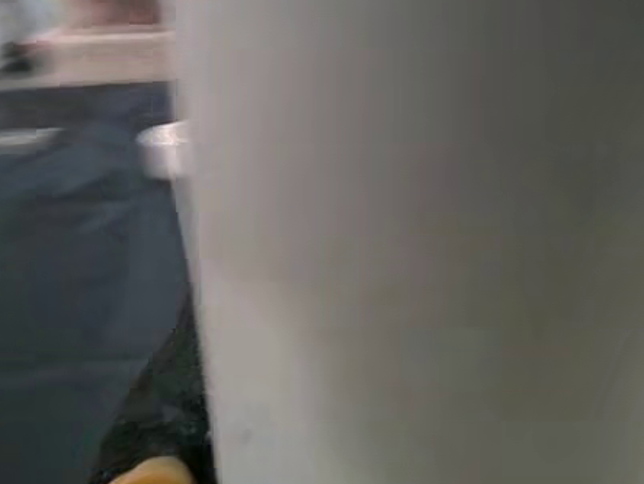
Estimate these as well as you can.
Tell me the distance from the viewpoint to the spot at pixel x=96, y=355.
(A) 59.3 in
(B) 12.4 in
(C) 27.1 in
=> B
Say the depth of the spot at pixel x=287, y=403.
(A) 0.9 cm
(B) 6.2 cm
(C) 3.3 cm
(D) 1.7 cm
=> B
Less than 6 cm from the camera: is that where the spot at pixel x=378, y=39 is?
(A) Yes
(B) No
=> A
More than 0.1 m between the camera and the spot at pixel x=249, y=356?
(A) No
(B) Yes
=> A
